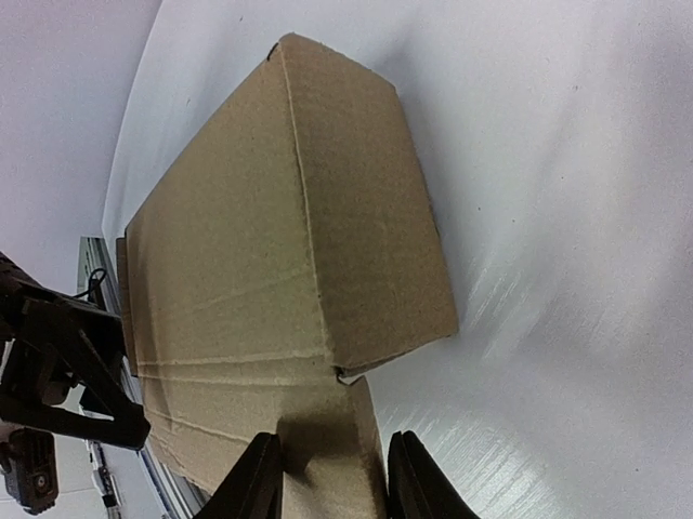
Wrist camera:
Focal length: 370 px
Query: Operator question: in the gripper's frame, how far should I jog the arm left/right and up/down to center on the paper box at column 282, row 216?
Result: The gripper should go 13 mm left and 57 mm up.
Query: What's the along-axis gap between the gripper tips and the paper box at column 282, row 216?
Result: Looks like 26 mm.
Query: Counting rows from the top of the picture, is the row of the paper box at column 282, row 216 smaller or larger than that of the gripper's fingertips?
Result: The row number is smaller for the paper box at column 282, row 216.
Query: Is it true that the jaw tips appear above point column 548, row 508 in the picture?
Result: Yes.
